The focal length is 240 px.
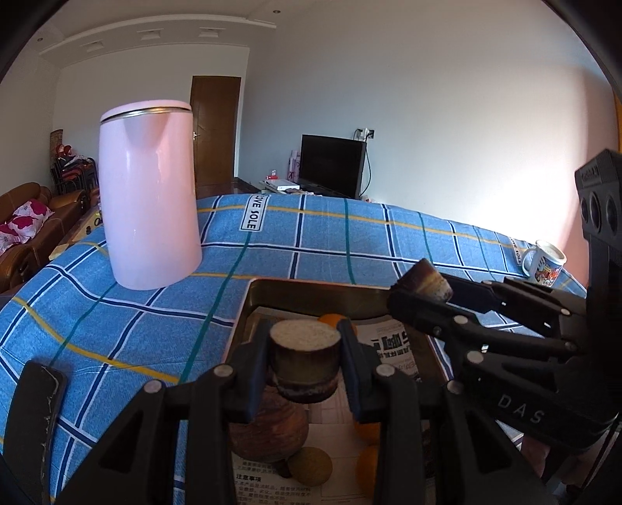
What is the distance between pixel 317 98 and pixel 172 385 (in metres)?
2.475

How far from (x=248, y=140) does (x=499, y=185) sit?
11.820 feet

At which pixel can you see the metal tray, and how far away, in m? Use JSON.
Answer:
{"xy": [311, 289], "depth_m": 0.216}

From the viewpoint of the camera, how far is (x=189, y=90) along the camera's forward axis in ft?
9.172

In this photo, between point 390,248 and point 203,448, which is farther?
point 390,248

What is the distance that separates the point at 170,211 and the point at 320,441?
0.264m

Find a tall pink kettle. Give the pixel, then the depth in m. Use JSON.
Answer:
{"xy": [150, 194], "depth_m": 0.205}

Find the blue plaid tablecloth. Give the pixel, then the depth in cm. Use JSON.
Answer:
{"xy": [117, 311], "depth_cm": 19.7}

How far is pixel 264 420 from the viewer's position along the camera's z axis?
9.8cm

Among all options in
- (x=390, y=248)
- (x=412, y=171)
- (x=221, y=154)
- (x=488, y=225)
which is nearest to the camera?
(x=390, y=248)

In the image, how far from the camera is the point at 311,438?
12.9cm

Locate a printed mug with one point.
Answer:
[544,260]

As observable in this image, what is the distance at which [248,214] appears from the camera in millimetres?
383

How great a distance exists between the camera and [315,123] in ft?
6.632

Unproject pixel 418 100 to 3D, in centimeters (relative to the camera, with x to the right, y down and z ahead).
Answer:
(72.9, -105.8, 112.2)

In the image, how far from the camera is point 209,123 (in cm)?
335.2

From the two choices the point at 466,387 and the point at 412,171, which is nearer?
the point at 466,387

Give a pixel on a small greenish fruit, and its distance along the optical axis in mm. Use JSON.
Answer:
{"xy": [311, 464], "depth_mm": 98}

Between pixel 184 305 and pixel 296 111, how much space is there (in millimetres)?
2662

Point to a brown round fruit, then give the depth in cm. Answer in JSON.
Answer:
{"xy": [268, 431], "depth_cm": 9.5}

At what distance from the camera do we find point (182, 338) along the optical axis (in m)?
0.188

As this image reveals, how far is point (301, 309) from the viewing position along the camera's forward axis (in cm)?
22.7

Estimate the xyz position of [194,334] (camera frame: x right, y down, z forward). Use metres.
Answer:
(-0.100, 0.063, 0.196)
